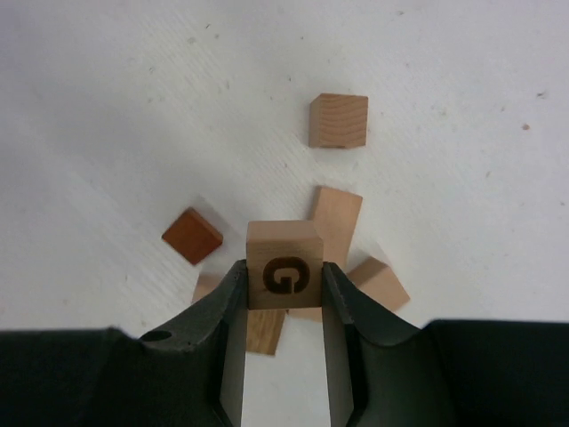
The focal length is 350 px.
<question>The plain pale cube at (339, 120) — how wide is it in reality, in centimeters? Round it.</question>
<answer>3 centimeters, roughly.</answer>
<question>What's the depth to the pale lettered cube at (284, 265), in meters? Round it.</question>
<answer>It's roughly 0.13 meters from the lens.</answer>
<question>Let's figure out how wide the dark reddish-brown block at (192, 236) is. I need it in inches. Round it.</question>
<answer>1 inch</answer>
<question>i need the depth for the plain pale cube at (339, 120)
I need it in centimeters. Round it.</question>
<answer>20 centimeters.</answer>
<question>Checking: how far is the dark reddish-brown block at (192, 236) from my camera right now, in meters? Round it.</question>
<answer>0.19 meters.</answer>
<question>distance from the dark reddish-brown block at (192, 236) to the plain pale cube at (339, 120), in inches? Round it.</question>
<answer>They're about 4 inches apart.</answer>
